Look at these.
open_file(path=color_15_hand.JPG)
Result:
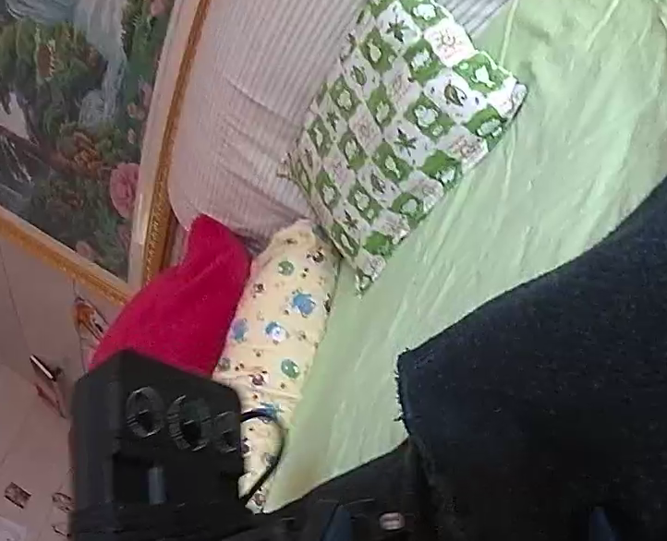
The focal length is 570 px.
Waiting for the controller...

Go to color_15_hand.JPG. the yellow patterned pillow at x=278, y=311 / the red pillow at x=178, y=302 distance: 159 millimetres
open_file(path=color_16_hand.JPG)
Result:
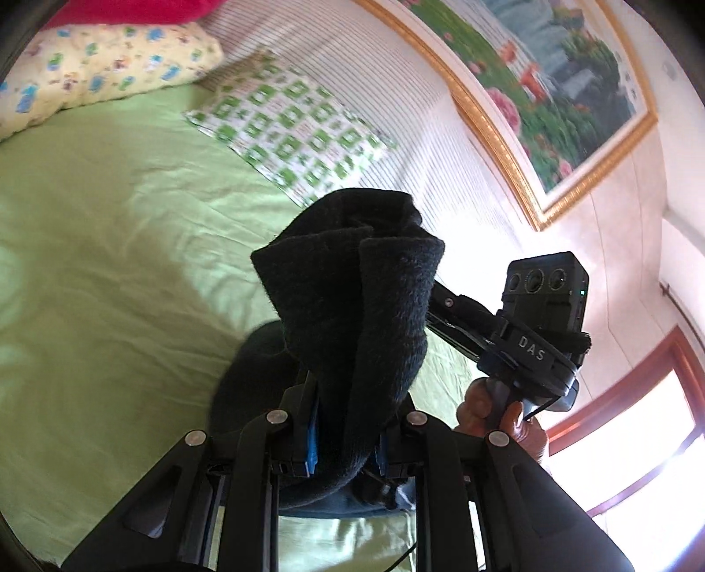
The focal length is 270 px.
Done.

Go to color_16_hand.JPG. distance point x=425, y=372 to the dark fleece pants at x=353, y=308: 434 millimetres
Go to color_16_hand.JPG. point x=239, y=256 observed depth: 307 millimetres
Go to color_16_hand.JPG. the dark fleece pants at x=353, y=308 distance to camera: 84 millimetres
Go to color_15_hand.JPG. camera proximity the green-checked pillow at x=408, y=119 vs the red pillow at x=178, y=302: The green-checked pillow
